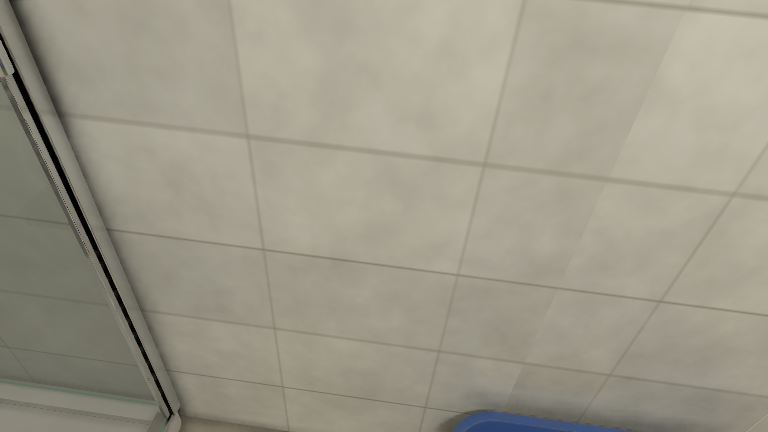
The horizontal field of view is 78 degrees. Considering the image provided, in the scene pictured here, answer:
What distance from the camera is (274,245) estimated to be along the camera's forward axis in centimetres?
71.7

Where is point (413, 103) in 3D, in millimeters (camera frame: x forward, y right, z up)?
(542, 34, 129)

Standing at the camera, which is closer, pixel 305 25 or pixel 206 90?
pixel 305 25

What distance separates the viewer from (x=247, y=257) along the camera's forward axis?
2.433 feet

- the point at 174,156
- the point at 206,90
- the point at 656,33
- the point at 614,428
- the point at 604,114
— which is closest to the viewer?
the point at 656,33

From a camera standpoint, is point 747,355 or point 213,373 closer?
point 747,355

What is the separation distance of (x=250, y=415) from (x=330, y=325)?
0.424 metres

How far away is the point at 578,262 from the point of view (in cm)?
66.7

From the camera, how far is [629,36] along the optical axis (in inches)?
18.45

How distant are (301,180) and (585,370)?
23.41 inches

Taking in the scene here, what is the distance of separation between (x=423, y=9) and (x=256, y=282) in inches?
19.89

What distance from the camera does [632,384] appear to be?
2.744 ft

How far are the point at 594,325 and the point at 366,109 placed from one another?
503 mm

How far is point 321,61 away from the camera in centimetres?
52.2

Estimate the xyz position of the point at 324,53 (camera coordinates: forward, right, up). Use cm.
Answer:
(51.6, -6.5, 17.8)

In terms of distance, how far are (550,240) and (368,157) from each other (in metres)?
0.275

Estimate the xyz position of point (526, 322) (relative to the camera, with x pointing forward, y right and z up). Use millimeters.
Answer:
(763, 230, -172)

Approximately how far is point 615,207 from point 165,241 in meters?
0.654

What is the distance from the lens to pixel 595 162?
0.563m

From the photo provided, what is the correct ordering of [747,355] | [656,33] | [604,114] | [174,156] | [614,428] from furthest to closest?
[614,428]
[747,355]
[174,156]
[604,114]
[656,33]

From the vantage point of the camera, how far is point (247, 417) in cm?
109.2

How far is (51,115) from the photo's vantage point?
0.596 metres
